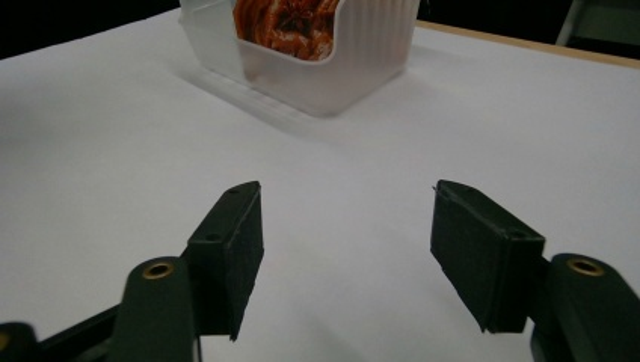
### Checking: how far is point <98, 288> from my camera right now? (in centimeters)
17.4 cm

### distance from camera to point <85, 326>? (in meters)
0.061 m

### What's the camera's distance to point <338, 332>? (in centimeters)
14.9 cm

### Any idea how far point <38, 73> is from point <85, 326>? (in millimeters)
472 mm

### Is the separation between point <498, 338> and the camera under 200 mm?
Yes

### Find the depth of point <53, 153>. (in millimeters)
270 mm

